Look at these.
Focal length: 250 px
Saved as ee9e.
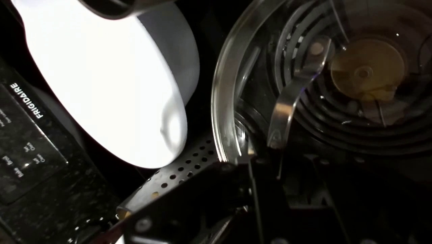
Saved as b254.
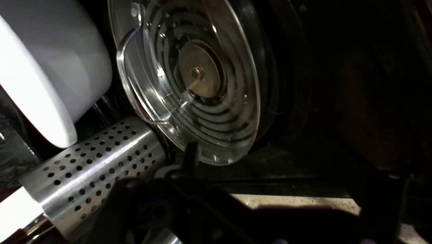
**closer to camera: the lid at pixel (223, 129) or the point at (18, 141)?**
the lid at pixel (223, 129)

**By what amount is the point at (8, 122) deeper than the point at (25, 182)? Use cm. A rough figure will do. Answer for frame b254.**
about 16 cm

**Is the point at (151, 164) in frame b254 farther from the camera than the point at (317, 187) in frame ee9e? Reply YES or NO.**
YES

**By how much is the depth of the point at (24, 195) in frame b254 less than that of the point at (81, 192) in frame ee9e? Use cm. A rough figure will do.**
10 cm

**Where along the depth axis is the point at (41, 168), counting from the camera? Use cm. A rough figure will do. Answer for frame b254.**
about 34 cm

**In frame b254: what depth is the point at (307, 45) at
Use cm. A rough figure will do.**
about 19 cm

